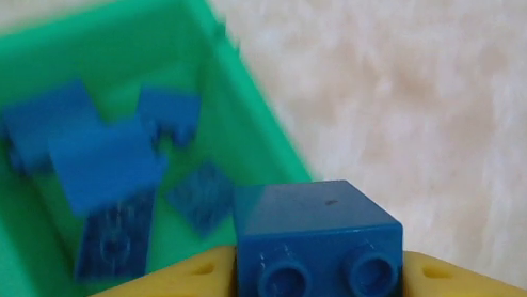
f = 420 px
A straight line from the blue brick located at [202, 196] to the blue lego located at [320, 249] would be 160 mm long.
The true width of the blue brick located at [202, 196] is 30 mm.
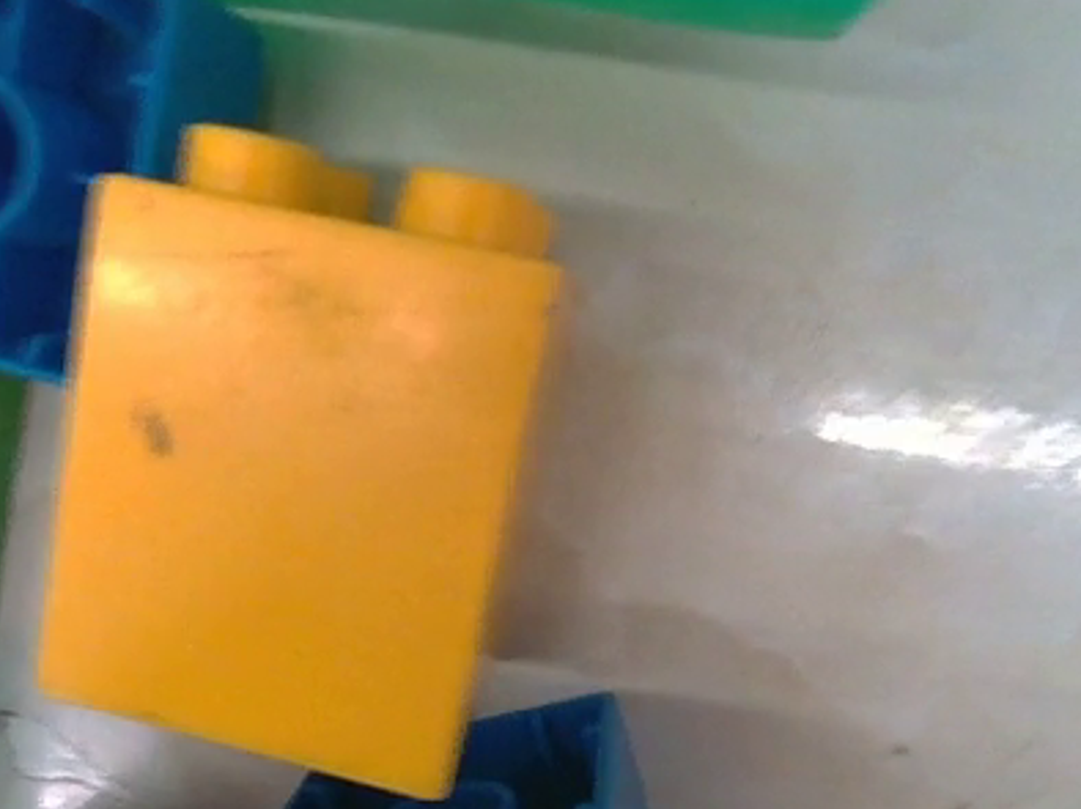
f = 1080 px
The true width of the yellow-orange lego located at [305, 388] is 32 mm.
